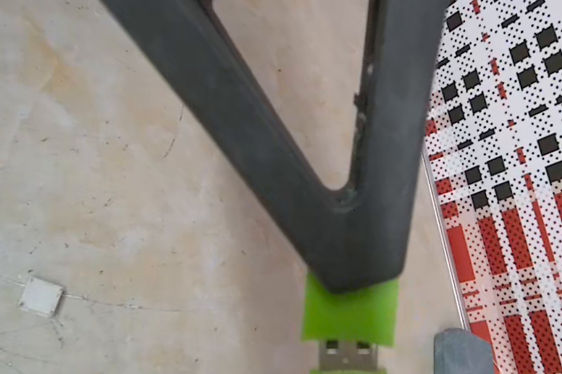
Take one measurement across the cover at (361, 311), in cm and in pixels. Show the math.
Physical span ≈ 1.8 cm
Edge pixels: (304, 307), (396, 314)
Apparent span = √((396 - 304)² + (314 - 307)²) = 92 px
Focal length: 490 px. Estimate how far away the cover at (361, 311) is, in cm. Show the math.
Distance from the camera = focal length × physical span / apparent span = 490 × 1.8 / 92 = 9.6 cm
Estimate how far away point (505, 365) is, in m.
0.592
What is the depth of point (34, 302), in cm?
26.5
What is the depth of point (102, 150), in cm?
32.2
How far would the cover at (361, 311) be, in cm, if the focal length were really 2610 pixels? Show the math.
Distance from the camera = focal length × physical span / apparent span = 2610 × 1.8 / 92 = 51.1 cm
